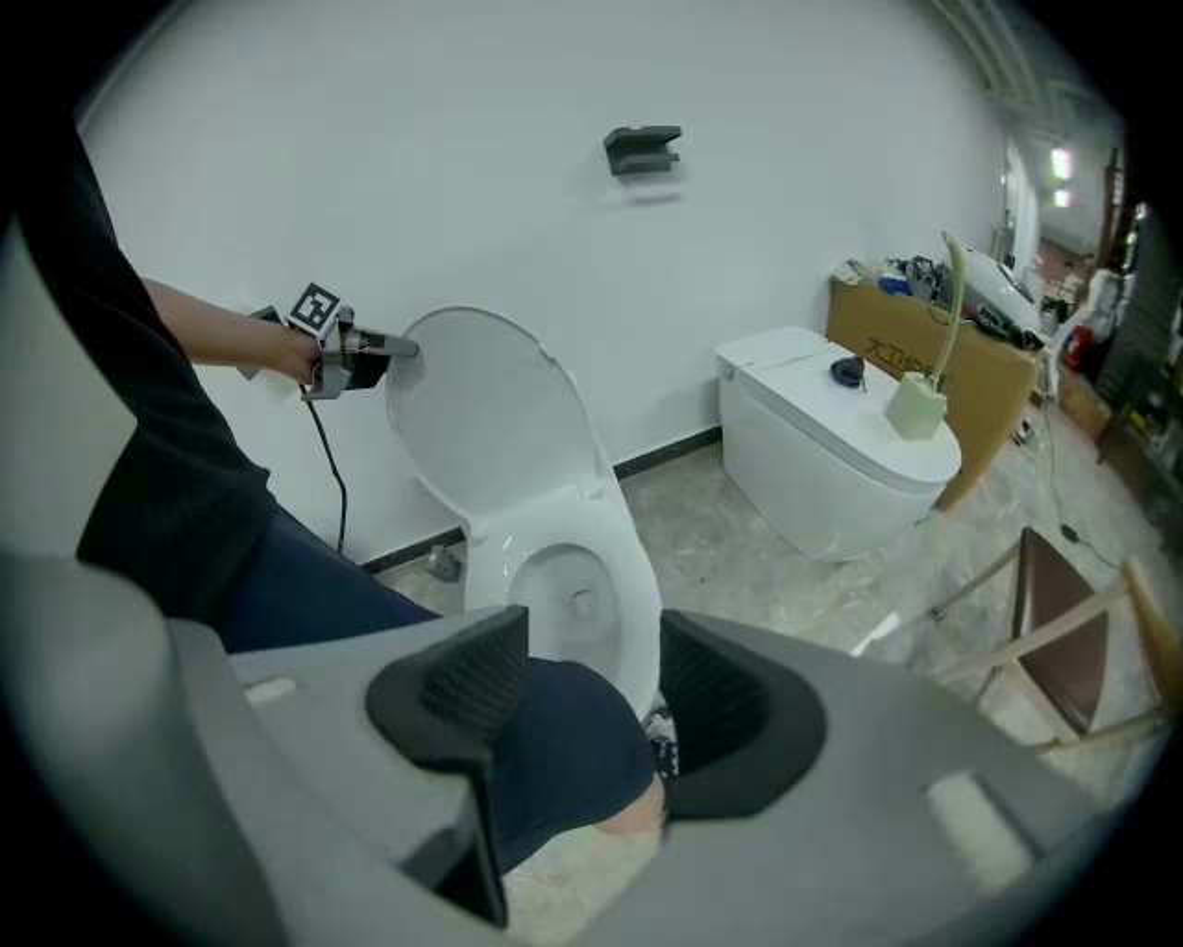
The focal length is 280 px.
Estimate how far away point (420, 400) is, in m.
0.427
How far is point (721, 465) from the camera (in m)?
1.107
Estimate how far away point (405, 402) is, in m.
0.411
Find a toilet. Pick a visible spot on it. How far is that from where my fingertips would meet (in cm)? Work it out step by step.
Where the fingertips would meet: pixel (575, 602), depth ≈ 10.7 cm
Toilet: pixel (490, 422), depth ≈ 53.2 cm
Ahead = object depth - fingertip depth = 53.2 - 10.7 = 42.5 cm
Right of the fingertips ≈ -19.6 cm
Down from the fingertips ≈ -15.0 cm
Total distance = sqrt(ahead^2 + right^2 + down^2) = sqrt(42.5^2 + (-19.6)^2 + (-15.0)^2) = 49.1 cm
